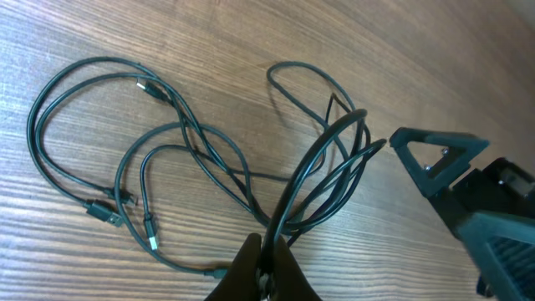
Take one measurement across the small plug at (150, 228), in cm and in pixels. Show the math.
Actual span ≈ 3.2 cm
Edge pixels: (148, 214), (155, 249)
Apparent span = sqrt((155 - 148)^2 + (249 - 214)^2) = 36 px
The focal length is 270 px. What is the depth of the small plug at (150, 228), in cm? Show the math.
Depth = focal length * actual span / apparent span = 270 * 3.2 / 36 = 24.0 cm
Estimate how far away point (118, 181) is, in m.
0.231
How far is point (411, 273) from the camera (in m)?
0.419
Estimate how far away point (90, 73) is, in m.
0.224
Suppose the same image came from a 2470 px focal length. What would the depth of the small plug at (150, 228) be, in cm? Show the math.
Depth = focal length * actual span / apparent span = 2470 * 3.2 / 36 = 219.6 cm
